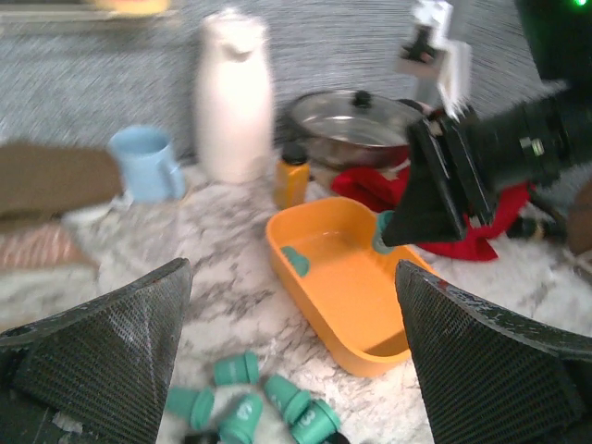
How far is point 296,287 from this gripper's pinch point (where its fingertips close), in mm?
284

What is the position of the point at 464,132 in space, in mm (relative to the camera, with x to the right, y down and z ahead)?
(126, -67, 268)

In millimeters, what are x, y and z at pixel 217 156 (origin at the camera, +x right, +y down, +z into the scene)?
(-130, -111, 603)

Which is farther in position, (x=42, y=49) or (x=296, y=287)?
(x=42, y=49)

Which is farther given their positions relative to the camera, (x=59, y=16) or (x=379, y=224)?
(x=59, y=16)

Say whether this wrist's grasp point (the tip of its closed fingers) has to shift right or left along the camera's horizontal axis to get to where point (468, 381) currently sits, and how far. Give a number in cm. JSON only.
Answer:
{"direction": "right", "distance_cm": 4.8}

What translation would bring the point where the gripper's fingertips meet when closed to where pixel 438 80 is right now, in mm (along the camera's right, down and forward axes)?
(116, -127, 125)

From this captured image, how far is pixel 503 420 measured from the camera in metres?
0.074

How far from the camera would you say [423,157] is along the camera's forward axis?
282 millimetres

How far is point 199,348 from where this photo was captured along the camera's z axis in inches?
16.07

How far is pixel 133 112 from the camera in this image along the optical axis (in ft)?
2.055

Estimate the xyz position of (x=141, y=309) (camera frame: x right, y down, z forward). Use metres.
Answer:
(-0.044, 0.025, 0.103)

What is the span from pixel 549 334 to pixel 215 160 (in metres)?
0.583

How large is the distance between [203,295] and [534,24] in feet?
1.363

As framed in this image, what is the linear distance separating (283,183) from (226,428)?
1.140ft

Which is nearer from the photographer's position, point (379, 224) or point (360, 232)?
point (379, 224)

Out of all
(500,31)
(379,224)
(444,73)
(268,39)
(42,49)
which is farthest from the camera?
(500,31)

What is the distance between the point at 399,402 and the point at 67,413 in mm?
387

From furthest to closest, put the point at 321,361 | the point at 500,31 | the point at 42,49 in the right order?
the point at 500,31
the point at 42,49
the point at 321,361

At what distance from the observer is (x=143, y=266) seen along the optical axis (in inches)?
19.00

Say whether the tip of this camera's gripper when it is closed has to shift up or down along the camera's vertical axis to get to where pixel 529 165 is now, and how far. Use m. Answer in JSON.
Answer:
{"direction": "up", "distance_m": 0.059}

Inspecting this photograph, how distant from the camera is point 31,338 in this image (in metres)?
0.070

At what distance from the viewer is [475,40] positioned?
2.586 feet

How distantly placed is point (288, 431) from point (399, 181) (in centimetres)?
40.8

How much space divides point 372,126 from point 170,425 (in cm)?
67.0

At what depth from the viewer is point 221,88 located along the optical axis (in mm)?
528

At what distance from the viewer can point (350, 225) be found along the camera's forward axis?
0.556m
